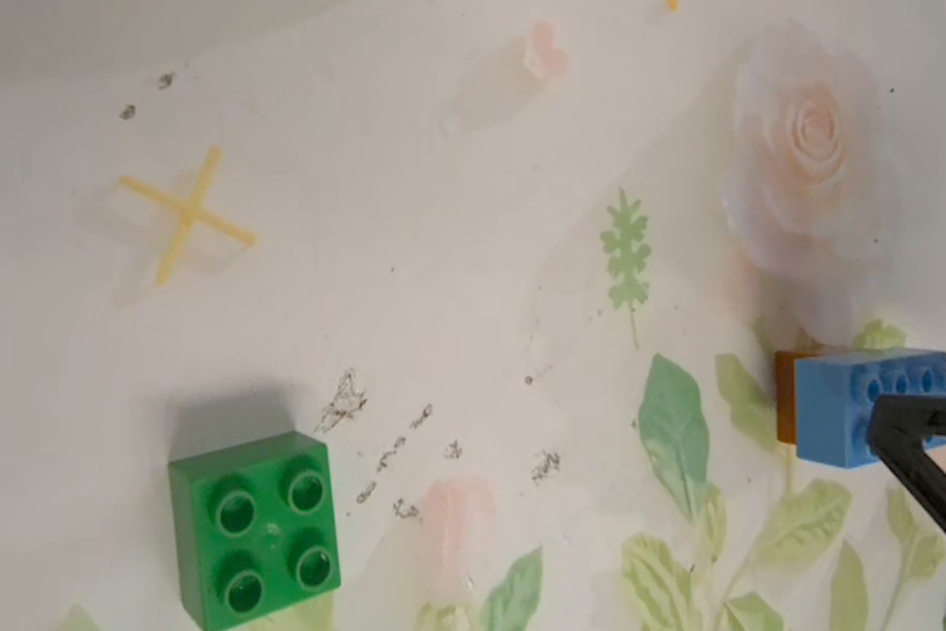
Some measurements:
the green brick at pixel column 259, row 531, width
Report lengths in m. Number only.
0.034
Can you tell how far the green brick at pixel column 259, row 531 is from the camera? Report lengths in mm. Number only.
184
